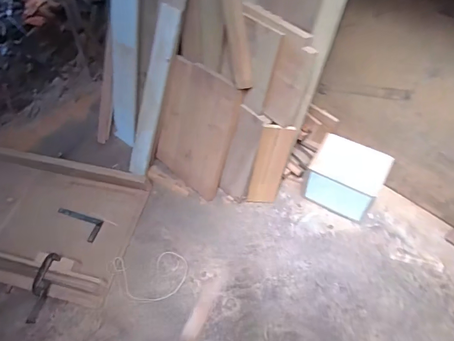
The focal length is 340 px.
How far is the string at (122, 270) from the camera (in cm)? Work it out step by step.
Opposite edges: (115, 271), (187, 263)
True size ≈ 31.6 cm
Size in pixels = √((187 - 115)² + (271 - 263)²) = 72 px
Depth = focal length · true size / size in pixels = 340 · 31.6 / 72 = 149.2 cm
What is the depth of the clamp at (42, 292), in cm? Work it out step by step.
Opposite edges: (53, 252), (28, 323)
True size ≈ 31.2 cm
Size in pixels = √((53 - 28)² + (323 - 252)²) = 75 px
Depth = focal length · true size / size in pixels = 340 · 31.2 / 75 = 141.4 cm
